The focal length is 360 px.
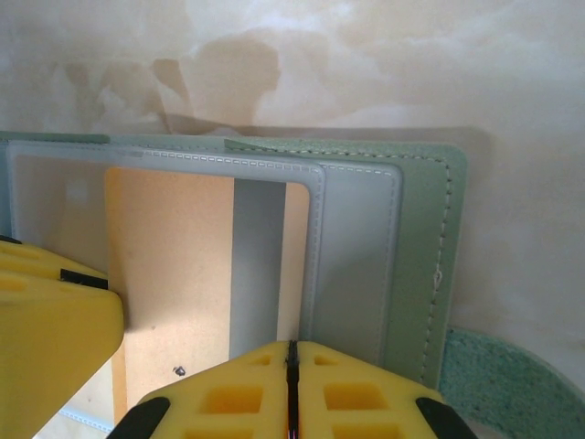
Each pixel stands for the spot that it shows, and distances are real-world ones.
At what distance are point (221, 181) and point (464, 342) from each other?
70mm

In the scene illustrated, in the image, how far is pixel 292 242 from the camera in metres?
0.09

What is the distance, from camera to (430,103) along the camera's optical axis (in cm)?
7.8

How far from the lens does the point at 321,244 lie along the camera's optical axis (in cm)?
8.6

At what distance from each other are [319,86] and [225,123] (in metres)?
0.03

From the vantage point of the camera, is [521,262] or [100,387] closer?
[521,262]

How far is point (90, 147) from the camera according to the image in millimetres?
109

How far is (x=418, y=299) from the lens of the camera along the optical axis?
0.08 metres

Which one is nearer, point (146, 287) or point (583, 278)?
point (583, 278)

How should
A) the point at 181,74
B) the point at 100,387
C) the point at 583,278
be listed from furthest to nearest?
the point at 100,387 → the point at 181,74 → the point at 583,278

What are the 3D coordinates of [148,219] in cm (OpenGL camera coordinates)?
(-4.1, 0.1, -10.2)

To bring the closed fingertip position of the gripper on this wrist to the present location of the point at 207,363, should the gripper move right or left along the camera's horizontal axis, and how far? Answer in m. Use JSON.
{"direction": "left", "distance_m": 0.025}

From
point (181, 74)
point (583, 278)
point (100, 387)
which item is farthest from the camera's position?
point (100, 387)

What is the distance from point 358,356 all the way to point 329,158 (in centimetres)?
4.8

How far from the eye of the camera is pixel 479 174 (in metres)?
0.08

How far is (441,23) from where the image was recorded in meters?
0.07

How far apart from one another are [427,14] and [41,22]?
121 millimetres

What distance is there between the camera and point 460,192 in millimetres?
75

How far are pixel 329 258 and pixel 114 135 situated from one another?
75 millimetres

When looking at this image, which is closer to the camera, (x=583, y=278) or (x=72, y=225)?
(x=583, y=278)

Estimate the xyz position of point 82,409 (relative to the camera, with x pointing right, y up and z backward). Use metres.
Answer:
(-0.082, -0.072, -0.138)

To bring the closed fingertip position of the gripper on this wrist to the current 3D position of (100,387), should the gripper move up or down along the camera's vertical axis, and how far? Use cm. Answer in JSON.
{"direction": "down", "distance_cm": 2.5}

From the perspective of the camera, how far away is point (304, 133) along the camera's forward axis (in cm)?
9.0

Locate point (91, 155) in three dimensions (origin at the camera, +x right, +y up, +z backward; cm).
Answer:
(-6.1, 2.1, -10.9)

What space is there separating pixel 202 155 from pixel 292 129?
0.080 ft

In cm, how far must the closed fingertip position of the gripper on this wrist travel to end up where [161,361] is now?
4.4

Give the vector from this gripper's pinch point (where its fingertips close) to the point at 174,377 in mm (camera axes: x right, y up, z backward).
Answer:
(-37, -11, -15)
